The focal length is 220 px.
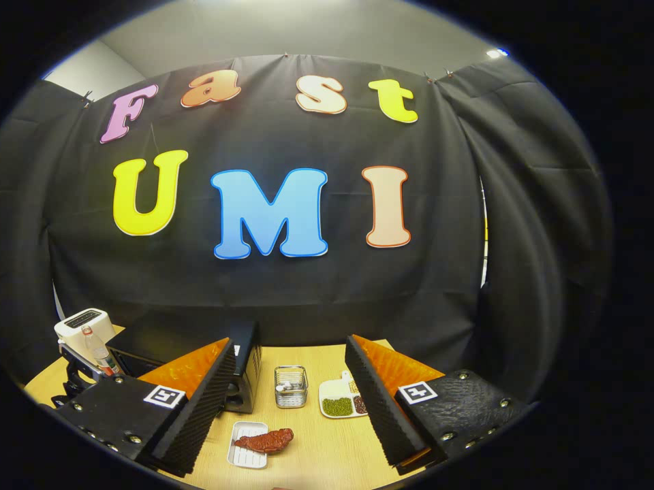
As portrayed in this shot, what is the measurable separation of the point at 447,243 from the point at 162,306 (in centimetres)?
95.8

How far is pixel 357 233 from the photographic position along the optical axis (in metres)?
0.615

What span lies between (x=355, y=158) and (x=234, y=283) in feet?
1.785

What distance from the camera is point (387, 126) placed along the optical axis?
2.020 feet

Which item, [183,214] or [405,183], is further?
[405,183]

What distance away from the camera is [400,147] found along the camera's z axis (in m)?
0.627

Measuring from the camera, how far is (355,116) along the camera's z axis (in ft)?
1.948

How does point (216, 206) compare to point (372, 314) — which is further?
point (372, 314)

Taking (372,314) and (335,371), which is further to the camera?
(372,314)

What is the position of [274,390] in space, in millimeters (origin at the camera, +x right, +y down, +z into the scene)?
(-107, 397, 401)

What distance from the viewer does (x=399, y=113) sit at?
0.623 m

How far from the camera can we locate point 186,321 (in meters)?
0.409

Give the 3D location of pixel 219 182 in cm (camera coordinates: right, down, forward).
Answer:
(-29.0, -20.0, 52.3)

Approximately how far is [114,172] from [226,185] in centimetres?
44.2

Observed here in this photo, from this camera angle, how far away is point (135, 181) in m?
0.451

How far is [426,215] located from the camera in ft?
2.143

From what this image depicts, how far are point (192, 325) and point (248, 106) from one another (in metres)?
0.731

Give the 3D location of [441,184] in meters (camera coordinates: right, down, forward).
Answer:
(0.405, -0.231, 0.650)

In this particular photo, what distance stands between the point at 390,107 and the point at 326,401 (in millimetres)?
1013

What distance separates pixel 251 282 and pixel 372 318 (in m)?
0.397

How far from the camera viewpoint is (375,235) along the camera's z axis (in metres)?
0.625
